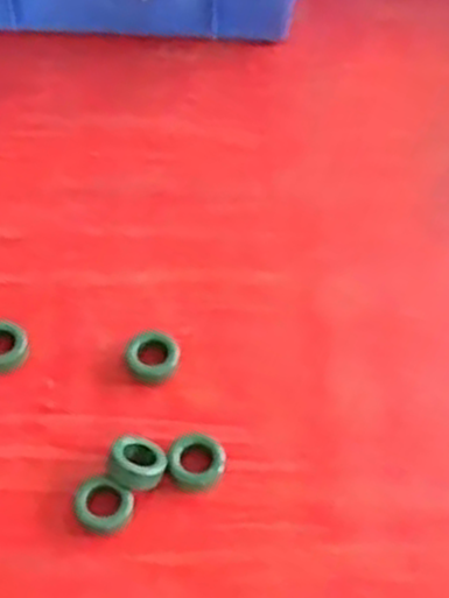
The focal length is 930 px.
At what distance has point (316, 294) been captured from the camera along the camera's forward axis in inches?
22.63

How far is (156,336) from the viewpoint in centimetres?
54.2

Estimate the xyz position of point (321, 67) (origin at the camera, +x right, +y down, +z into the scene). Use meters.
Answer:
(0.070, -0.169, 0.700)

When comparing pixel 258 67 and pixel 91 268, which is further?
pixel 258 67

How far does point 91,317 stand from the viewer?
56.2 centimetres

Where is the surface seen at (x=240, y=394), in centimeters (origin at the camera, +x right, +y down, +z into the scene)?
(0.9, 5.5, 53.1)

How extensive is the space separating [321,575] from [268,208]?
248 mm

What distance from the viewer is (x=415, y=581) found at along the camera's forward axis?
0.472 meters

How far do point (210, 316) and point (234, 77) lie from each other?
0.704 feet

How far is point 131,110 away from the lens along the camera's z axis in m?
0.663

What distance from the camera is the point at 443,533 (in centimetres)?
48.9

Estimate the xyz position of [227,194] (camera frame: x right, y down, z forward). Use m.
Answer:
(0.002, -0.069, 0.621)

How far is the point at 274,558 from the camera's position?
0.475 meters

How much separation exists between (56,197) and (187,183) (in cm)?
8.6

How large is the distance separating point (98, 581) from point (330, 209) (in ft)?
0.939

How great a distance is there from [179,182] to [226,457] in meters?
0.205

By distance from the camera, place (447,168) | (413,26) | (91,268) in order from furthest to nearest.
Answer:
(413,26)
(447,168)
(91,268)

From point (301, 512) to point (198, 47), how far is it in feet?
1.243

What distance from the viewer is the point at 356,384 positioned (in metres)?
0.537

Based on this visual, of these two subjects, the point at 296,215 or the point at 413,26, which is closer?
the point at 296,215

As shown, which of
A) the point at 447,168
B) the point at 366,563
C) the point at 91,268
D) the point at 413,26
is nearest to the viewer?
the point at 366,563

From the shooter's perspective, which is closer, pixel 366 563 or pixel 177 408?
pixel 366 563

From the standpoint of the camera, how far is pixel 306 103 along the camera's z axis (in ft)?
2.220
